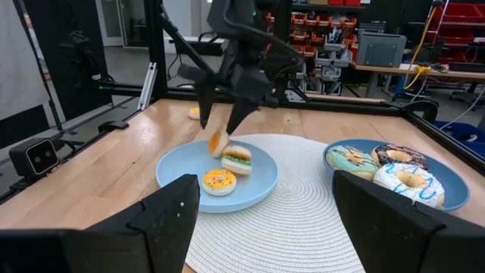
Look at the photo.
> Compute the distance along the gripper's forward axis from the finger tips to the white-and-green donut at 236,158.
248 millimeters ahead.
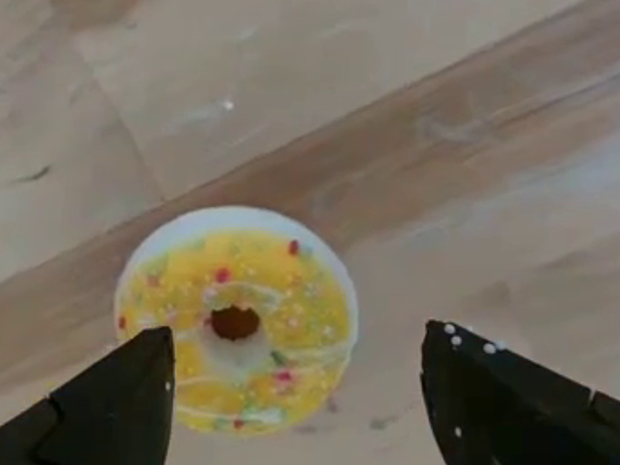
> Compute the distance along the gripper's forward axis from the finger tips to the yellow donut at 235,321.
10 millimeters ahead.
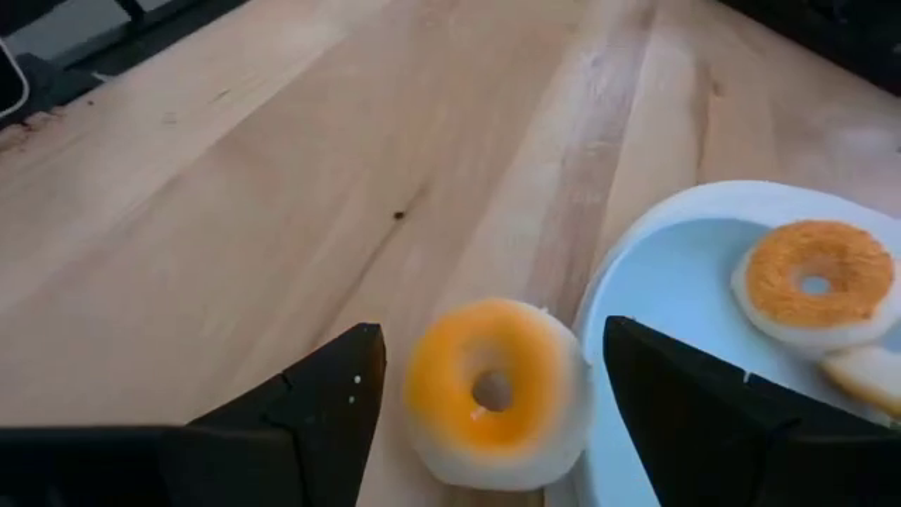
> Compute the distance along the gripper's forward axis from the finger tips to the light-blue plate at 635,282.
42 millimeters ahead.
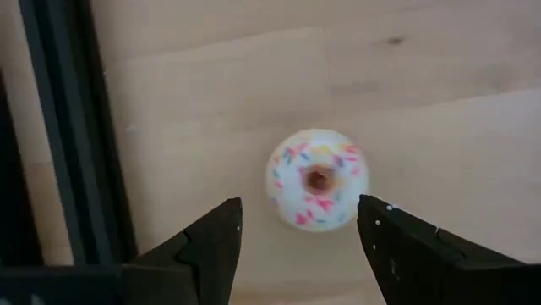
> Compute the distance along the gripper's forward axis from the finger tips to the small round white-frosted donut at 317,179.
29 millimeters ahead.
